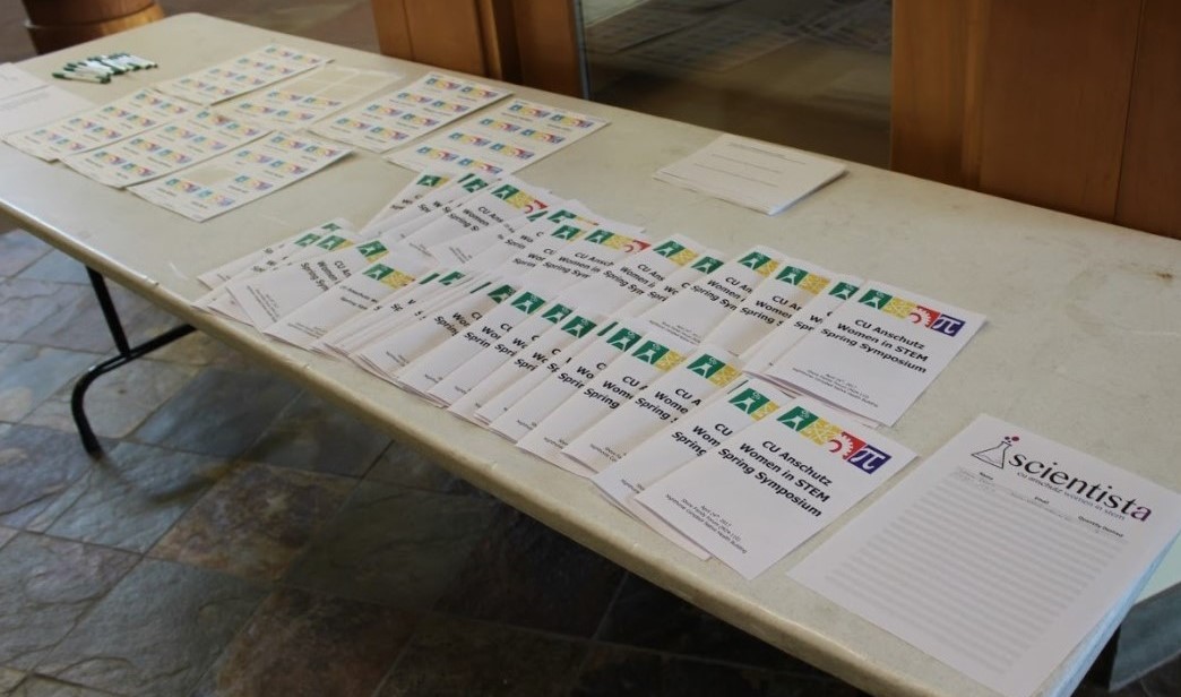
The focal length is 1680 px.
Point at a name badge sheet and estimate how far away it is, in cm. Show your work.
Position in the image: (502, 139)
Endpoints: (386, 158), (606, 121)
Apparent size = √((606 - 386)² + (158 - 121)²) = 223 px
Real size ≈ 30.3 cm
Distance from the camera = focal length × real size / apparent size = 1680 × 30.3 / 223 = 228.3 cm
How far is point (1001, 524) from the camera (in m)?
1.532
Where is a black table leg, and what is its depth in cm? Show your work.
Position in the image: (112, 362)
Endpoints: (82, 445), (105, 278)
Apparent size = √((105 - 82)² + (445 - 278)²) = 169 px
Real size ≈ 27.9 cm
Distance from the camera = focal length × real size / apparent size = 1680 × 27.9 / 169 = 277.3 cm
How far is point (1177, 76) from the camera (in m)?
1.781
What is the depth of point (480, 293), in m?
1.891
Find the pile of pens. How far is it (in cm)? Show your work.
Position in the image: (103, 68)
Endpoints: (53, 75), (154, 60)
Apparent size = √((154 - 53)² + (75 - 60)²) = 102 px
Real size ≈ 16.2 cm
Distance from the camera = focal length × real size / apparent size = 1680 × 16.2 / 102 = 266.8 cm
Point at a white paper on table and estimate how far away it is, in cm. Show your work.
Position in the image: (775, 483)
Endpoints: (669, 524), (895, 444)
Apparent size = √((895 - 669)² + (524 - 444)²) = 240 px
Real size ≈ 22.9 cm
Distance from the camera = focal length × real size / apparent size = 1680 × 22.9 / 240 = 160.3 cm
